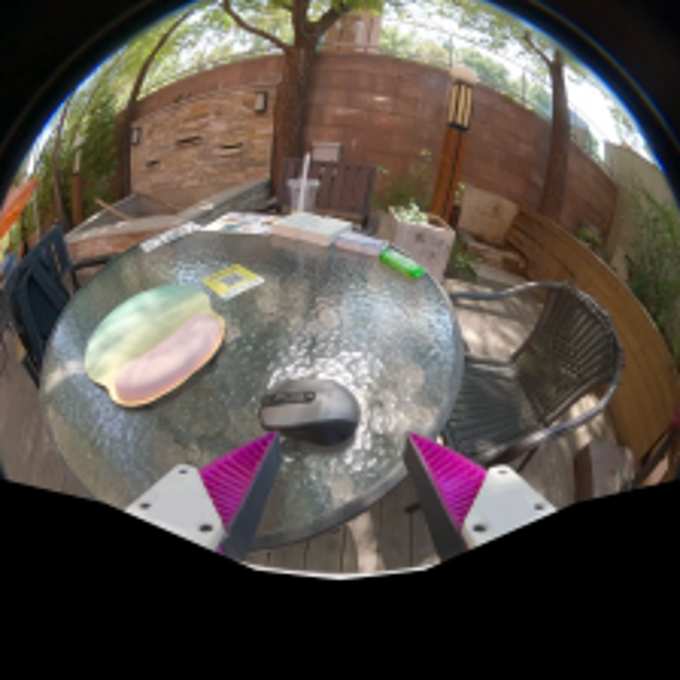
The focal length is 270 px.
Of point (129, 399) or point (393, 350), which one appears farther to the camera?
point (393, 350)

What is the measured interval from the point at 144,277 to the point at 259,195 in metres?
2.72

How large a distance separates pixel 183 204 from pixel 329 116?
7.791ft

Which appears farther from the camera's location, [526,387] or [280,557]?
[526,387]

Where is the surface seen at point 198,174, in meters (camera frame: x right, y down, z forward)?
(-1.944, -2.259, 2.718)

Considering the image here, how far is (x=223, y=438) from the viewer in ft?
0.71

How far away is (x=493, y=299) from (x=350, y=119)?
10.041 feet

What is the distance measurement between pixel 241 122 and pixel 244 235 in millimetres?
3128

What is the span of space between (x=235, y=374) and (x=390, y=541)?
0.86 m

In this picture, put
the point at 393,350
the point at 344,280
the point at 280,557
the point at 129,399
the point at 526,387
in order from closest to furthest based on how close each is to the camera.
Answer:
the point at 129,399 < the point at 393,350 < the point at 344,280 < the point at 280,557 < the point at 526,387

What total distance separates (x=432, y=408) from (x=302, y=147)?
3501 mm

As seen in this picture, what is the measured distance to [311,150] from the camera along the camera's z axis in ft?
8.98

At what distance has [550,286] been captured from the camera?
700 mm

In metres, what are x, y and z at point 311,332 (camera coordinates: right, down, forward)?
(-0.038, -0.009, 0.340)

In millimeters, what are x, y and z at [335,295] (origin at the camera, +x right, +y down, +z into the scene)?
(-8, -67, 409)

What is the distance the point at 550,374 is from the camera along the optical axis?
0.66 meters

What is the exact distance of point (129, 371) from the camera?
0.22 meters

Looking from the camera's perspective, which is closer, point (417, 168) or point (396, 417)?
point (396, 417)

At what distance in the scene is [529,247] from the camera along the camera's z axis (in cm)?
250.8

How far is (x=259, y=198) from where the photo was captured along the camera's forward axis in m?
2.62

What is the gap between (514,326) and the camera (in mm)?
1802

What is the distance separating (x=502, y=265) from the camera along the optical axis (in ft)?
8.81

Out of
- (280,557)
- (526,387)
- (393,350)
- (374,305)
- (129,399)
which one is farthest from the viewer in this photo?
(526,387)
